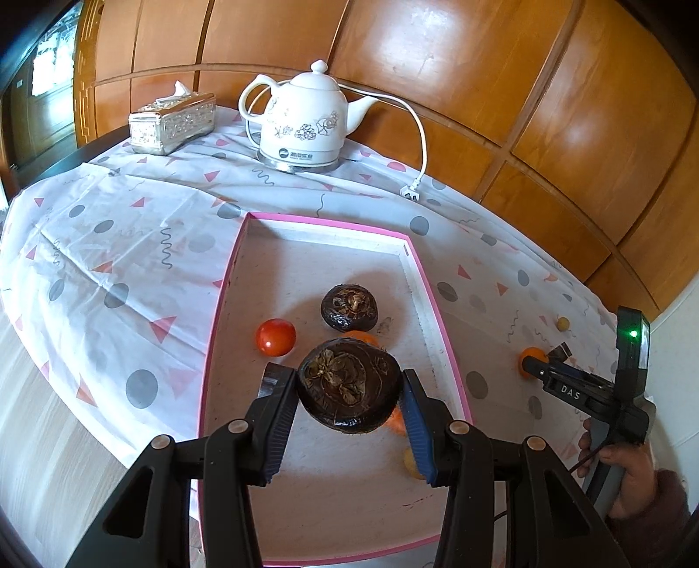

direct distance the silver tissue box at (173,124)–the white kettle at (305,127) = 26.8 cm
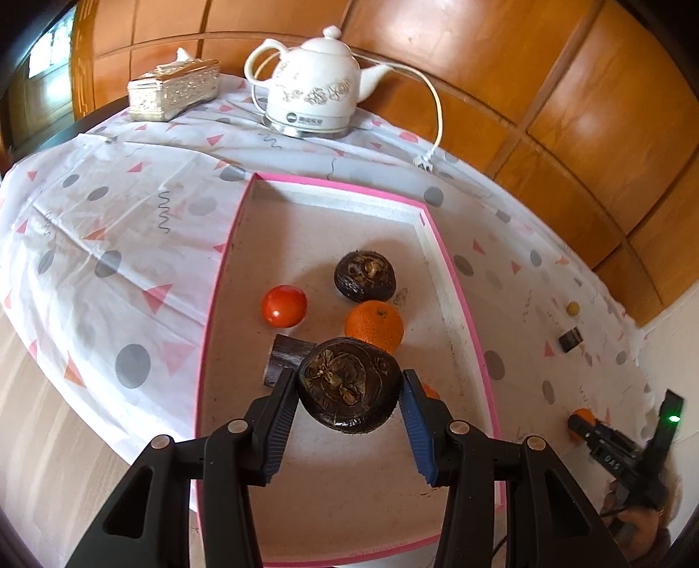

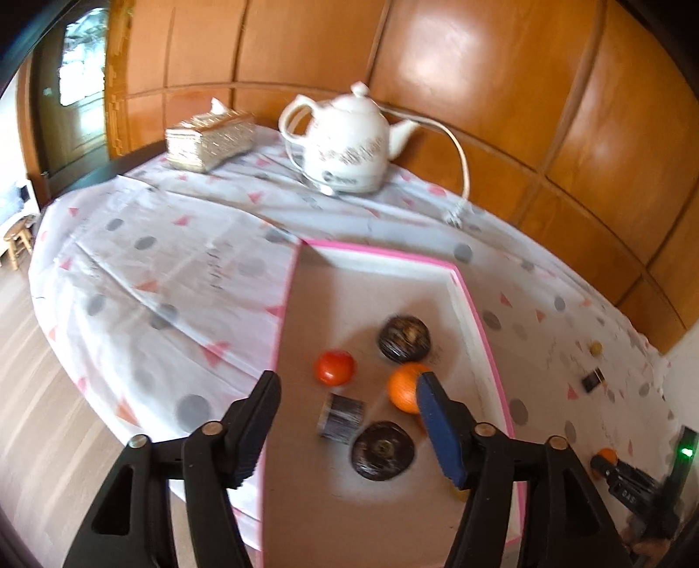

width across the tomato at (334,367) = 3.0 cm
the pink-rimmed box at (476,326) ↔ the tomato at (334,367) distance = 15.1 cm
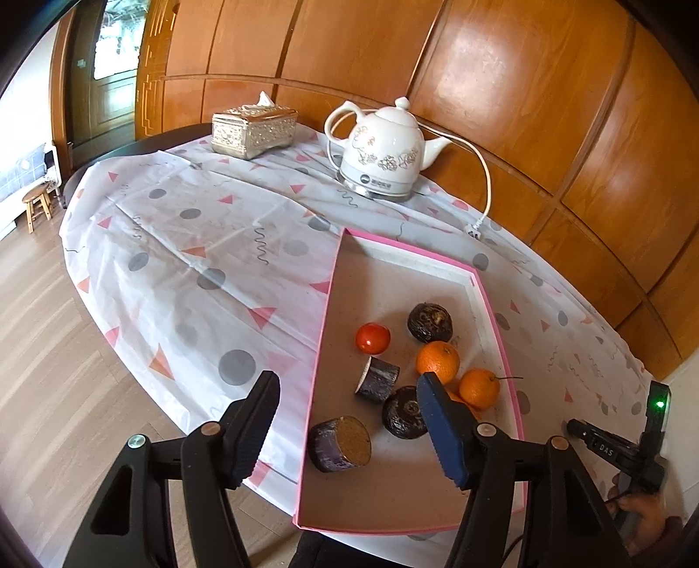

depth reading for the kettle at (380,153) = 40.1 cm
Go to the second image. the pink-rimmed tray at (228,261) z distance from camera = 17.3 cm
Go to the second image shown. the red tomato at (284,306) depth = 16.6 cm
